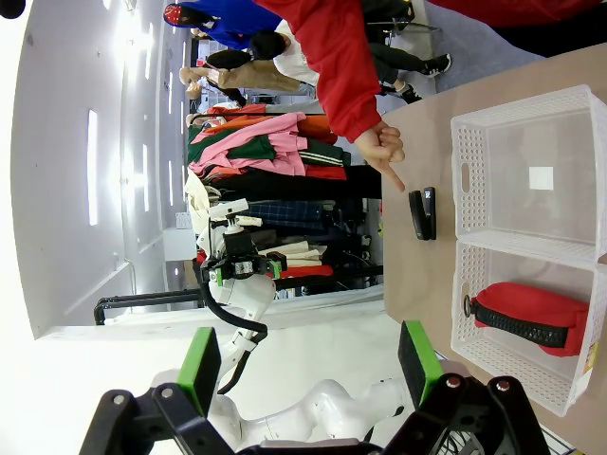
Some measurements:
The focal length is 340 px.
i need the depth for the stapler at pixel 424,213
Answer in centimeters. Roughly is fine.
about 74 centimeters
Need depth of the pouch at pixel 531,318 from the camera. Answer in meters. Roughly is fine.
about 0.38 meters
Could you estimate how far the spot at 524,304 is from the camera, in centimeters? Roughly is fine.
about 42 centimeters
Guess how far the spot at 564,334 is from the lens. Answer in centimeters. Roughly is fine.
about 33 centimeters
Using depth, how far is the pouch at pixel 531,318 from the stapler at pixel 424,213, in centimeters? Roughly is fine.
about 39 centimeters
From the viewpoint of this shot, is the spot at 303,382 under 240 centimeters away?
yes
